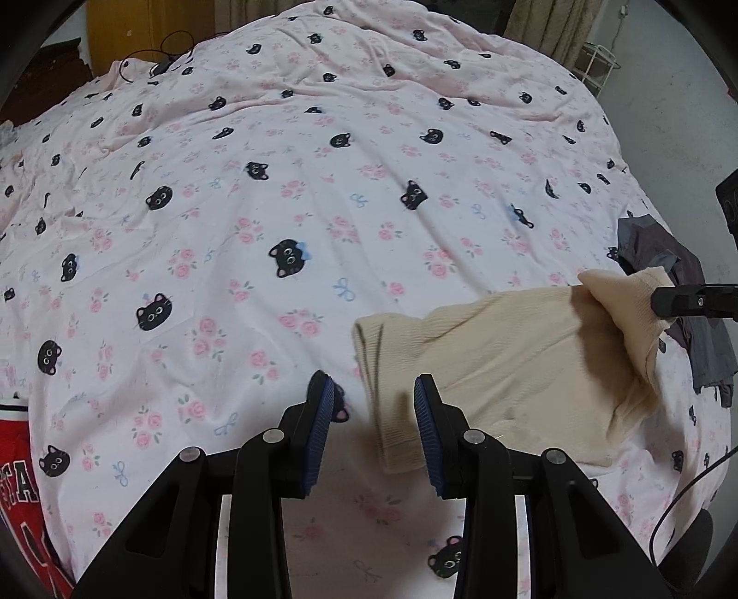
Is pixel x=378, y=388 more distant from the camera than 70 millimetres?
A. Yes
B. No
A

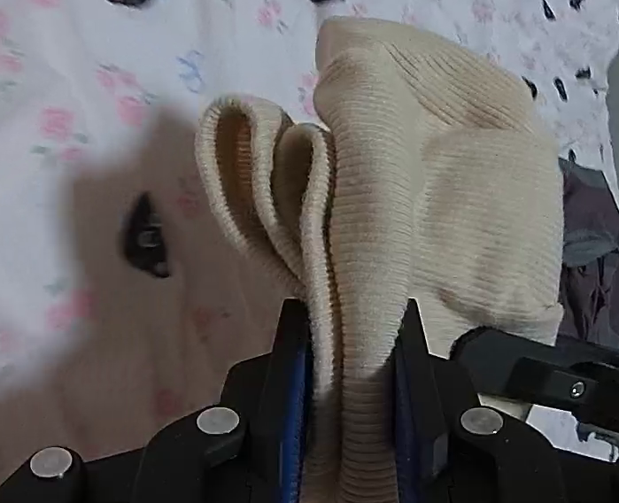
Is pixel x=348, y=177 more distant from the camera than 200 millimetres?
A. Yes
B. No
B

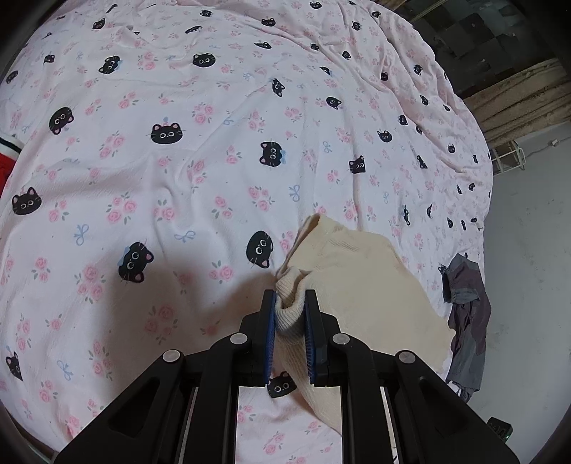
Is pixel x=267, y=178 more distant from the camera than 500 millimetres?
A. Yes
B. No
B

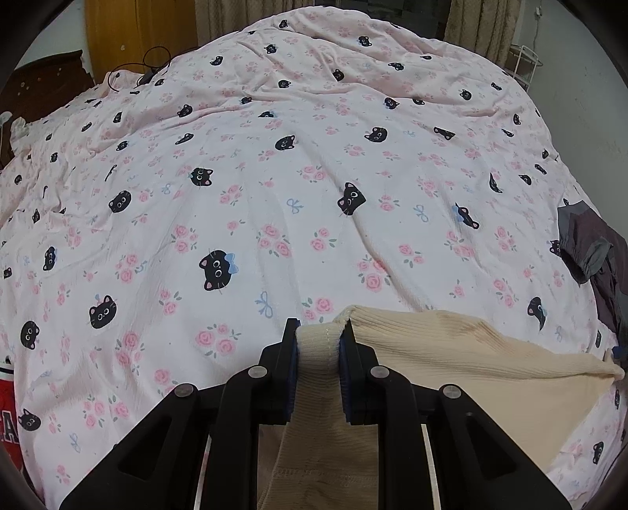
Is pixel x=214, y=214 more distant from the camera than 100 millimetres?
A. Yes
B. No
A

